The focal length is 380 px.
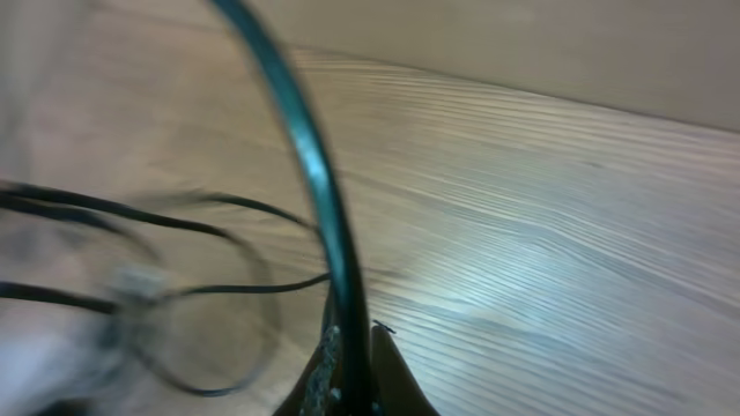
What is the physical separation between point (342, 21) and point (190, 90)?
0.308 m

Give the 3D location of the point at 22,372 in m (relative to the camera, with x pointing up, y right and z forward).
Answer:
(-0.246, -0.508, 0.549)

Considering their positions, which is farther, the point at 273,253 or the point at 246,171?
the point at 246,171

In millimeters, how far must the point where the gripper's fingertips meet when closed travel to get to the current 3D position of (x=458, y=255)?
334

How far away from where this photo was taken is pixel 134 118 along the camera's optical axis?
2.129 ft

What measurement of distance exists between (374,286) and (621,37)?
0.339m

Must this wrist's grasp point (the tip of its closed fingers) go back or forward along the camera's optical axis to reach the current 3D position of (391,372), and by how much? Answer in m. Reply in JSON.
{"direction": "back", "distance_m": 0.027}

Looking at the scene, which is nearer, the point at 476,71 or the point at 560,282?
the point at 560,282

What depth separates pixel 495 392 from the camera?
1.187 ft

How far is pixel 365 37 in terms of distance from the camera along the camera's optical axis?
0.488 m

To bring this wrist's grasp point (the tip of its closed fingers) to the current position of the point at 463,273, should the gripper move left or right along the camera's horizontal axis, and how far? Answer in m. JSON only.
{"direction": "right", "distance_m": 0.104}

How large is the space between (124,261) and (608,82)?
0.668 m

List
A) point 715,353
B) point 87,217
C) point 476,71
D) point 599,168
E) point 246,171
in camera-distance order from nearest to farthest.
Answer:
point 715,353 < point 599,168 < point 476,71 < point 246,171 < point 87,217

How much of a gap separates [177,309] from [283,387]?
189 mm

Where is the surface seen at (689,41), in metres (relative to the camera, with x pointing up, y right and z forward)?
(0.135, 0.264, 0.304)

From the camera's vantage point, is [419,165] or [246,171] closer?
[419,165]

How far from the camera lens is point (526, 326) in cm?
37.1

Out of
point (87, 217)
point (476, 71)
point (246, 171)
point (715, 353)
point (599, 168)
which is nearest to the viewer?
point (715, 353)

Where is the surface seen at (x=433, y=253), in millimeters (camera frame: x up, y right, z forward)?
(-53, 74, 421)

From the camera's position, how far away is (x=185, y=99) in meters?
0.623

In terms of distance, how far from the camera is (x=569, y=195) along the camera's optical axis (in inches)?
15.58

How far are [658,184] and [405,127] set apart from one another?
27.8cm

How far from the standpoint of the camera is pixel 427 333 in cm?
39.7

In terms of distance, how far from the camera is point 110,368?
50.5cm

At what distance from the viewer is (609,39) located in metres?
0.335

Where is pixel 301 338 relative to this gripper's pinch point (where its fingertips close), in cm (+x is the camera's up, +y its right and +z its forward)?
(-11.9, -7.6, 34.3)

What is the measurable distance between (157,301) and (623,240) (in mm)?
571
